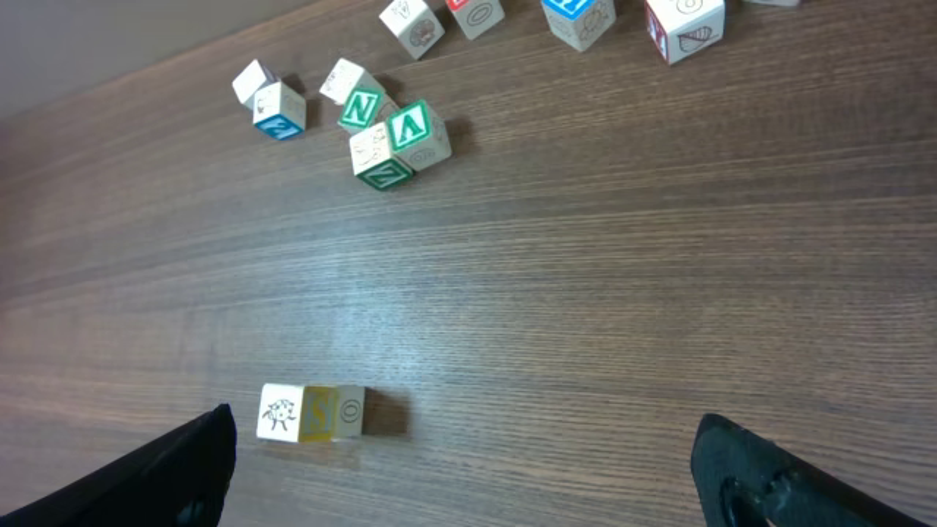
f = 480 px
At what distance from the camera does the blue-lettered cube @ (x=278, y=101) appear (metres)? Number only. 0.374
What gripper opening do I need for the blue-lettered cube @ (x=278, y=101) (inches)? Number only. 1.6
